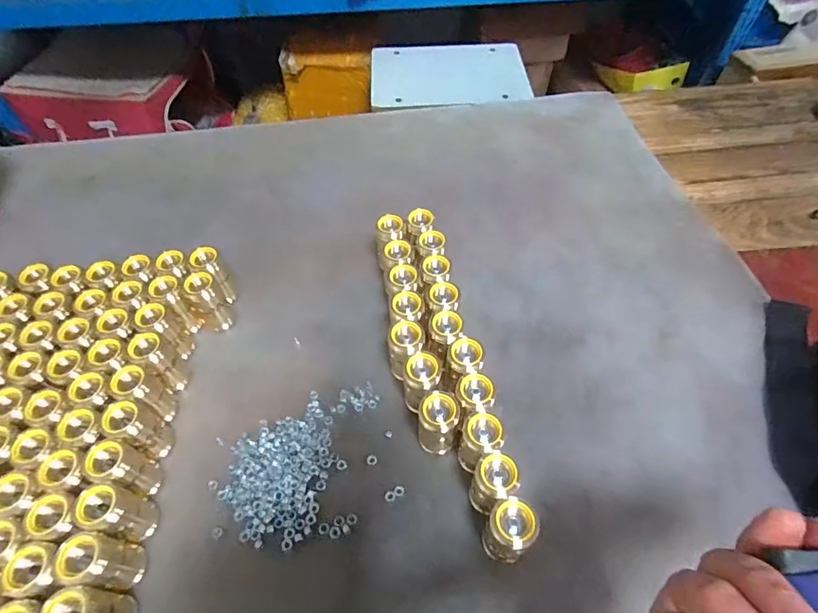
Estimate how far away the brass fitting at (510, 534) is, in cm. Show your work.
Edge pixels: (510, 496), (510, 563)
True size ~ 4.7 cm
Size in the image = 563 - 496 = 67 px
Focal length ~ 460 px
Depth = focal length * true size / size in the image = 460 * 4.7 / 67 = 32.3 cm
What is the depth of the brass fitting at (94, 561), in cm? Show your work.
Edge pixels: (54, 557), (146, 565)
True size ~ 6.5 cm
Size in the image = sqrt((146 - 54)**2 + (565 - 557)**2) = 92 px
Depth = focal length * true size / size in the image = 460 * 6.5 / 92 = 32.5 cm
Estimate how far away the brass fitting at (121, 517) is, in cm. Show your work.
Edge pixels: (75, 502), (158, 521)
True size ~ 6.3 cm
Size in the image = sqrt((158 - 75)**2 + (521 - 502)**2) = 85 px
Depth = focal length * true size / size in the image = 460 * 6.3 / 85 = 34.1 cm
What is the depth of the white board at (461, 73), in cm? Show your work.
Edge pixels: (369, 79), (526, 71)
True size ~ 34.8 cm
Size in the image = sqrt((526 - 369)**2 + (79 - 71)**2) = 157 px
Depth = focal length * true size / size in the image = 460 * 34.8 / 157 = 102.0 cm
